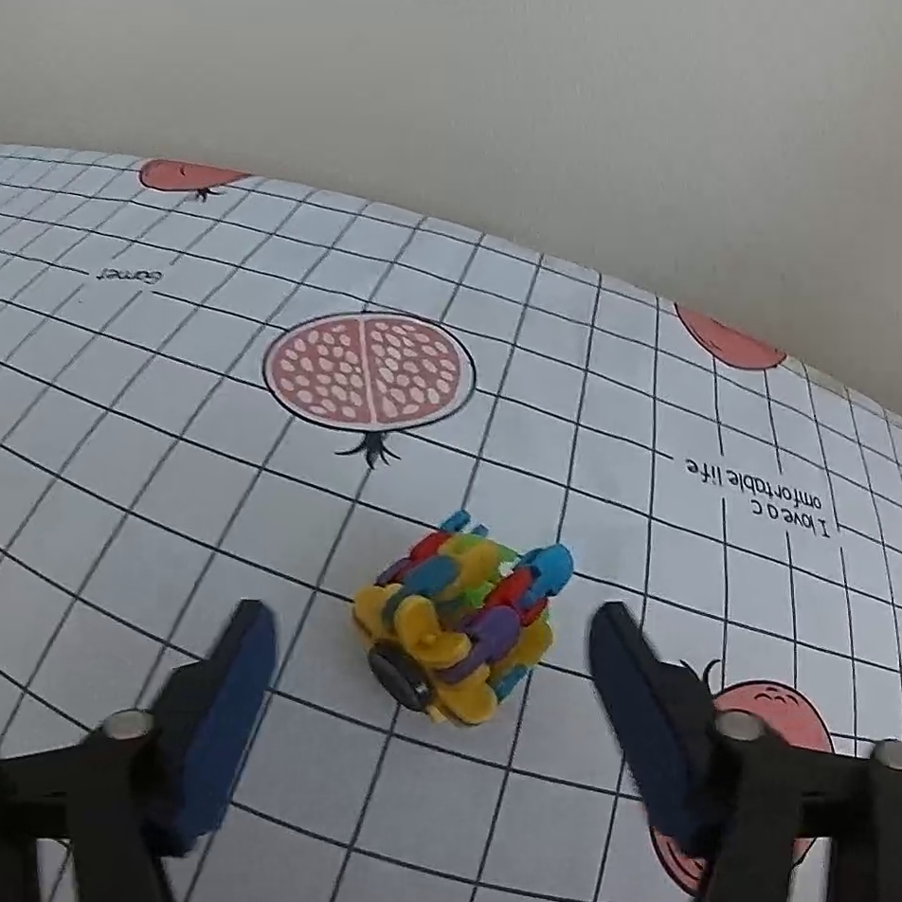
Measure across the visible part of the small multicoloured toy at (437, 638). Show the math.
Actual span ≈ 4.0 cm
Edges: (390, 694), (514, 551)
Span in pixels = √((514 - 390)² + (694 - 551)²) = 189 px
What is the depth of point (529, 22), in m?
0.24
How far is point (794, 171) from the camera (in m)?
0.25
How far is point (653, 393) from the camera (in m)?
0.21
